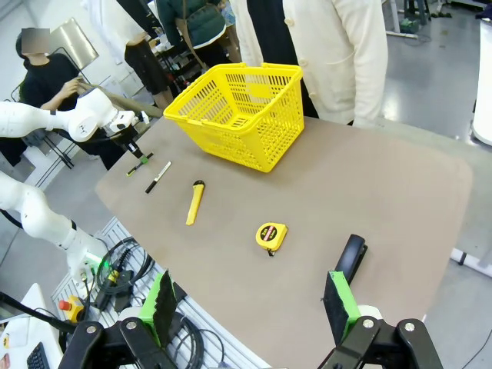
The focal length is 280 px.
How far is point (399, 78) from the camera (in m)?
1.998
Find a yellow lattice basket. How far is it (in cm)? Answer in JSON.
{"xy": [240, 111], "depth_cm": 91.2}
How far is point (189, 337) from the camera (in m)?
0.569
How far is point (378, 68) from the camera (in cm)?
57.4
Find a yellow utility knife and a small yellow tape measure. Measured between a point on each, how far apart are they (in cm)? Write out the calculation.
Yellow utility knife: at (198, 186), depth ≈ 81.6 cm
Small yellow tape measure: at (270, 234), depth ≈ 58.3 cm
Difference across the image ≈ 21.6 cm
Depth difference = 81.6 − 58.3 = 23.3 cm
Distance = √(difference across the image² + depth difference²) = √(21.6² + 23.3²) = 31.8 cm
